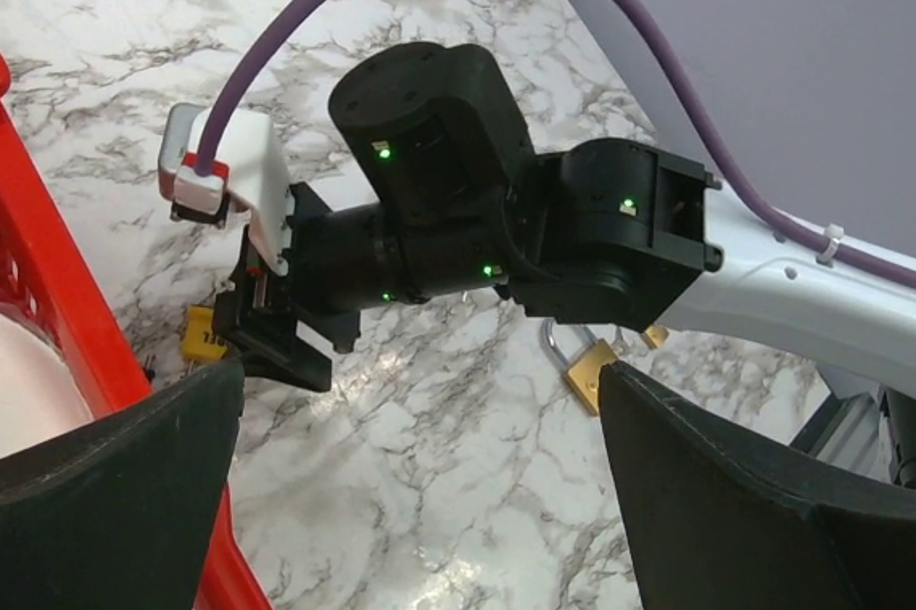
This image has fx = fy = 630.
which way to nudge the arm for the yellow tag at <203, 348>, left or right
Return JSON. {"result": "left"}
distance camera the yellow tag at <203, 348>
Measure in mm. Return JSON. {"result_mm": 429}
